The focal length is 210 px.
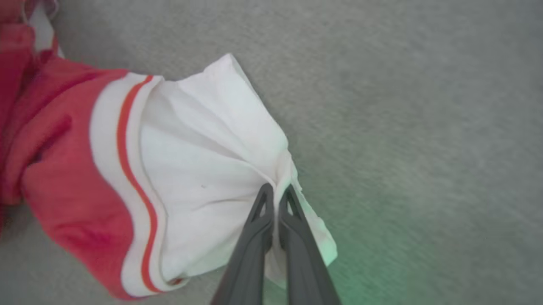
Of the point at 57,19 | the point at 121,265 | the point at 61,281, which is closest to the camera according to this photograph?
the point at 121,265

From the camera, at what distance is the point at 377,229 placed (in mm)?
106

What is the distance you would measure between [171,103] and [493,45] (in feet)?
0.640

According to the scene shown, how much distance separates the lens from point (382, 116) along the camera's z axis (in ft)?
0.375

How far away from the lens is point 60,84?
0.113 m

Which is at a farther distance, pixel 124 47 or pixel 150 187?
pixel 124 47

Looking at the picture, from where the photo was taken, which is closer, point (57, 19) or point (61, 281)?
point (61, 281)

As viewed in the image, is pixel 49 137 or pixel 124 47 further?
pixel 124 47

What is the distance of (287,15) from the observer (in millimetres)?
129

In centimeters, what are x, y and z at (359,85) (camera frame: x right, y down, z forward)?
(5.0, -3.8, 11.8)

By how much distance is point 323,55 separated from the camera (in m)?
0.122

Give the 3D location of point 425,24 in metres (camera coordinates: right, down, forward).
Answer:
(0.095, -0.078, 0.125)

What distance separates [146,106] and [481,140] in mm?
181

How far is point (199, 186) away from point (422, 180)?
0.115 meters

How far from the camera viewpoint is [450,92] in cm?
11.5

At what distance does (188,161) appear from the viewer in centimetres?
10.7

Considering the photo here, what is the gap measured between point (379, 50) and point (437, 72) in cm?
3.5

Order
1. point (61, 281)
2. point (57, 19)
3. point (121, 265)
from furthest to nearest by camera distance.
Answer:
point (57, 19) > point (61, 281) > point (121, 265)

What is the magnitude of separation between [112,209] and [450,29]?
0.218 metres

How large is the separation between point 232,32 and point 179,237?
120 mm

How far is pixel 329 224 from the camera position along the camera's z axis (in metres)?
0.107

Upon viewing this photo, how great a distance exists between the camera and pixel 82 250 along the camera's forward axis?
0.101m

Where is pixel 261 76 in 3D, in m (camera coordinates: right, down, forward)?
(-0.006, -0.044, 0.122)
